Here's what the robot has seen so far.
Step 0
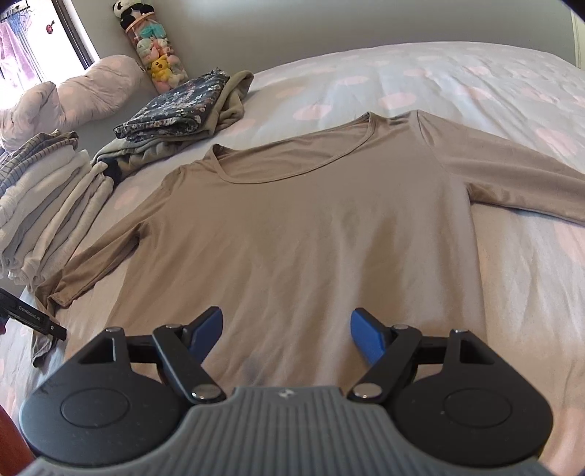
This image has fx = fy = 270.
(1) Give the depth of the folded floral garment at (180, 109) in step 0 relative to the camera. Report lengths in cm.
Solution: 49 cm
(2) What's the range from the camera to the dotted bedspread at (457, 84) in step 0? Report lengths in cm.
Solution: 38 cm
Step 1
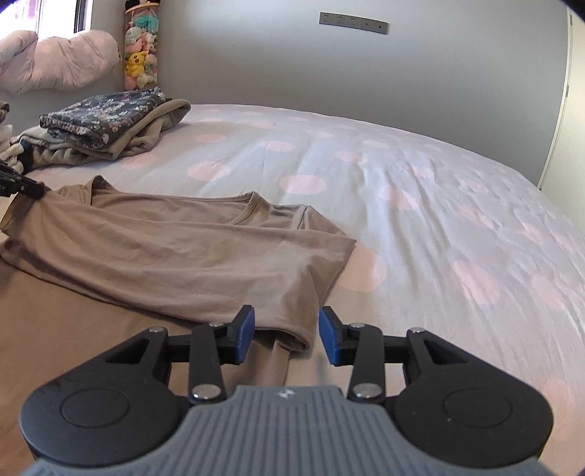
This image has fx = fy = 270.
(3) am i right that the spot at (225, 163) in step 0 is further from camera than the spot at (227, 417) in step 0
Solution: Yep
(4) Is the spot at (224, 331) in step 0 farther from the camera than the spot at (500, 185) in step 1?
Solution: Nope
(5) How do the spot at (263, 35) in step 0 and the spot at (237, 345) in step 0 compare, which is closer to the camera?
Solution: The spot at (237, 345) in step 0
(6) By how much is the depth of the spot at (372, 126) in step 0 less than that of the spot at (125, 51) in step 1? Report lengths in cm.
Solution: 99 cm
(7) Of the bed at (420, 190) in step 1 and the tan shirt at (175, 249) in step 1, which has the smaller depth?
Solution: The tan shirt
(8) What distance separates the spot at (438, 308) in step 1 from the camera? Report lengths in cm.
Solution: 23 cm
